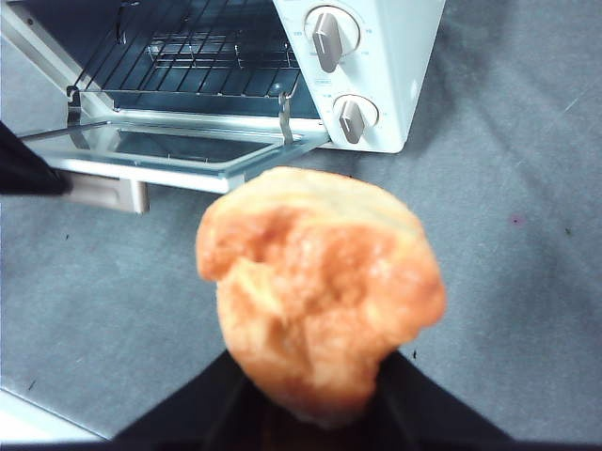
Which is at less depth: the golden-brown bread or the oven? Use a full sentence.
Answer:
When the golden-brown bread and the oven are compared by distance to the camera, the closer is the golden-brown bread.
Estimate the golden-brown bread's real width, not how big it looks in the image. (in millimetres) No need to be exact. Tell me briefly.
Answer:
The estimated width of the golden-brown bread is 45 millimetres.
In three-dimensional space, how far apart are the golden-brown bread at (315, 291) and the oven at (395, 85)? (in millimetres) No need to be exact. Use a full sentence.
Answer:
The actual distance between the golden-brown bread and the oven is close to 262 millimetres.
